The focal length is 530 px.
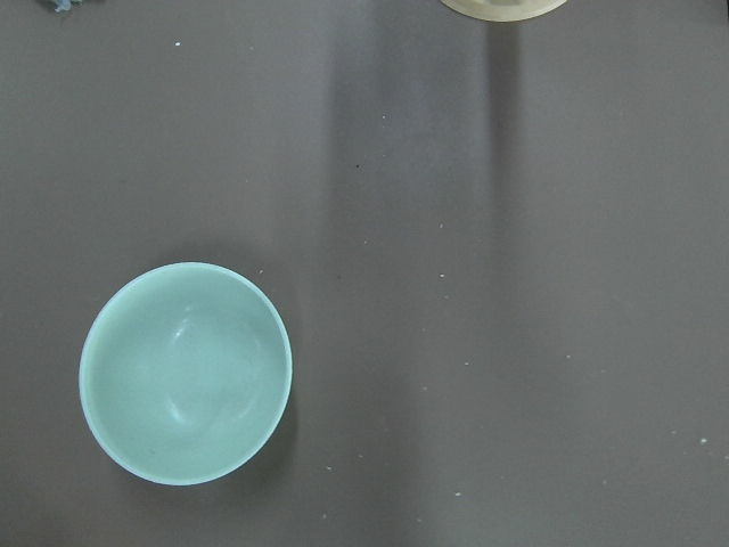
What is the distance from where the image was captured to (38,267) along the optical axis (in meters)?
0.406

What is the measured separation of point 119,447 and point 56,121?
270 millimetres

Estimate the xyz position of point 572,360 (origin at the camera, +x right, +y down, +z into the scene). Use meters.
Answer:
(0.143, 0.062, 0.365)

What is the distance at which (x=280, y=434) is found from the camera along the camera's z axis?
1.215 feet

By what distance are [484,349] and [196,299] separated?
0.204 m

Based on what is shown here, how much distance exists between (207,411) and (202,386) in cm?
1.8

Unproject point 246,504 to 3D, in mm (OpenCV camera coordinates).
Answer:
(-82, 161, 364)

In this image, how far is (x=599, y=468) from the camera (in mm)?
351

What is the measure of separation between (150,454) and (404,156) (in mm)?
272

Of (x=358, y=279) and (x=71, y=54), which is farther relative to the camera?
(x=71, y=54)

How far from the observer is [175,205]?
1.333 feet

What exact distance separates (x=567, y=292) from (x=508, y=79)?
169 mm

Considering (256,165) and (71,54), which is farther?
(71,54)

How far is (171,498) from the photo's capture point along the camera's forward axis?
0.368 metres

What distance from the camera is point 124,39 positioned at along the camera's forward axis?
0.435 m

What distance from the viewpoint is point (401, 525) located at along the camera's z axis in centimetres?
35.4

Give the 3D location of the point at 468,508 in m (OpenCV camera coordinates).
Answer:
(0.069, 0.159, 0.352)

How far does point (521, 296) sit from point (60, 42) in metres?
0.427

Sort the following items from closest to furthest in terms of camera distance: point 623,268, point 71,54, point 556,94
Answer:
point 623,268
point 556,94
point 71,54

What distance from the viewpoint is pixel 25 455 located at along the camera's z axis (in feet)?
1.249

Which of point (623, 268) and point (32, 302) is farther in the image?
point (32, 302)

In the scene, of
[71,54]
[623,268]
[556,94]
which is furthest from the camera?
[71,54]

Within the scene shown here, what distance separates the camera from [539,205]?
38.5 centimetres
